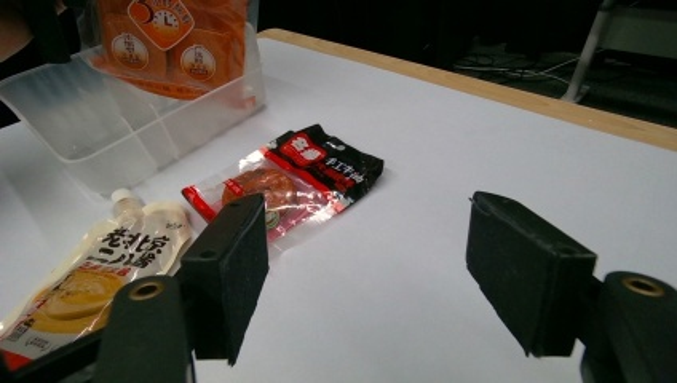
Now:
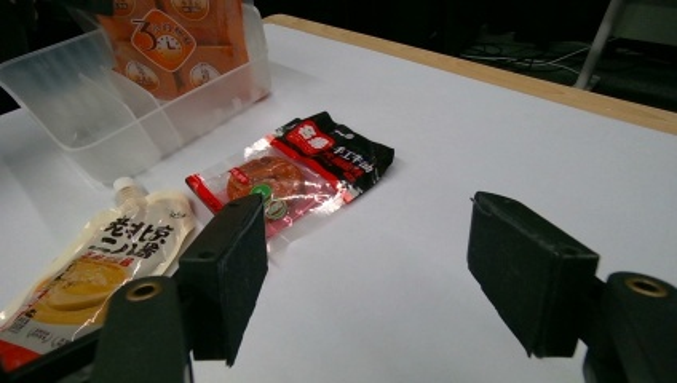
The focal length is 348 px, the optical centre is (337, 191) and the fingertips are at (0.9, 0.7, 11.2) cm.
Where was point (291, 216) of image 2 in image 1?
[284, 225]
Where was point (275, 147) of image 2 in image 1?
[269, 159]
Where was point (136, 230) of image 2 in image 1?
[133, 241]
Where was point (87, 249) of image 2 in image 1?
[84, 260]
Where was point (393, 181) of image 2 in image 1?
[383, 191]
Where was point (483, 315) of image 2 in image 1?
[477, 317]
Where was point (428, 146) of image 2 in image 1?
[417, 156]
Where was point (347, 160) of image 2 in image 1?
[338, 171]
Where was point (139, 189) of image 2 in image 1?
[136, 200]
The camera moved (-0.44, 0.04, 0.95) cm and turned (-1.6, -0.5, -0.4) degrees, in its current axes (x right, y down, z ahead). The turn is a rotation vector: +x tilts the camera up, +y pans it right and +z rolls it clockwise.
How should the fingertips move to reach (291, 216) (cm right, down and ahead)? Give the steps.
Same point in image 1: (284, 225)
Lens distortion: small
With the camera's turn undone = (284, 225) rotated by (1.6, 0.5, 0.4) degrees = (287, 215)
Shift in x = 287 - 291 = -4 px, too small to triangulate
Depth ≈ 26.6 cm
Right of the camera = (x - centre x) * depth / focal length = (291 - 337) * 26.6 / 348 = -3.5 cm
Down from the camera = (y - centre y) * depth / focal length = (216 - 191) * 26.6 / 348 = 1.9 cm
Offset = (right, down, depth) - fingertips = (-3.5, 1.9, 26.6) - (0.9, 0.7, 11.2) = (-4.4, 1.2, 15.4) cm
Would the fingertips close on that exact spot? no
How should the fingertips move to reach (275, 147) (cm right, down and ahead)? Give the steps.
Same point in image 1: (269, 159)
Lens distortion: small
With the camera's turn undone = (269, 159) rotated by (1.6, 0.5, 0.4) degrees = (272, 149)
Shift in x = 272 - 275 = -3 px, too small to triangulate
Depth ≈ 32.2 cm
Right of the camera = (x - centre x) * depth / focal length = (275 - 337) * 32.2 / 348 = -5.7 cm
Down from the camera = (y - centre y) * depth / focal length = (147 - 191) * 32.2 / 348 = -4.1 cm
Offset = (right, down, depth) - fingertips = (-5.7, -4.1, 32.2) - (0.9, 0.7, 11.2) = (-6.6, -4.8, 21.0) cm
Would the fingertips close on that exact spot? no
